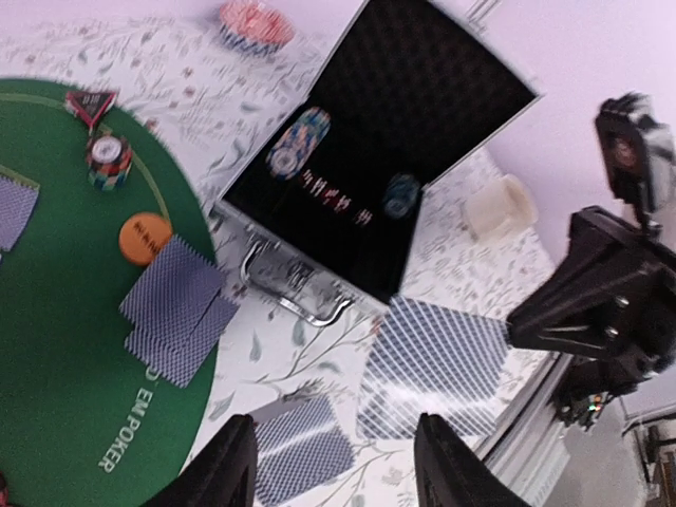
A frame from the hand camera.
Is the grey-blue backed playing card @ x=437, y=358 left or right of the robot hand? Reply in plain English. Confirmed: right.
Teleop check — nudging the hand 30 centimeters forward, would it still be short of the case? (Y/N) Y
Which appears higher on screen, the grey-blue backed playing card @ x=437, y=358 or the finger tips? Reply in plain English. In the frame, the grey-blue backed playing card @ x=437, y=358 appears higher than the finger tips.
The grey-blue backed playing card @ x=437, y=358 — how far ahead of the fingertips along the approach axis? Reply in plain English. 4.1 centimeters from the fingertips.
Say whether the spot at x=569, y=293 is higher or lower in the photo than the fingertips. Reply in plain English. In the photo, the spot at x=569, y=293 appears higher than the fingertips.
